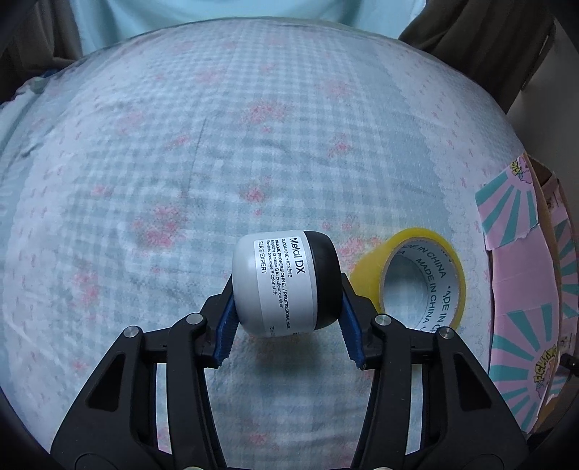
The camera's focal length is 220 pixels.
- Which object lies further away from the lens, the rounded black lid at (327, 281) or pixel (429, 300)? Return JSON.
- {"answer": "pixel (429, 300)"}
- Which sits further from the lens, pixel (178, 381) or pixel (303, 105)? Return JSON.
- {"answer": "pixel (303, 105)"}
- With pixel (197, 92) as zero, what's the depth of pixel (378, 62) (millimetres)? Return JSON.
- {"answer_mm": 77}
- I want to know how far pixel (157, 129) is from the camera. Report lengths in millimetres. Return JSON.
- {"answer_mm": 197}
- Depth to pixel (319, 407), please. Report lengths in millimetres. Return JSON.
- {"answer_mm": 122}
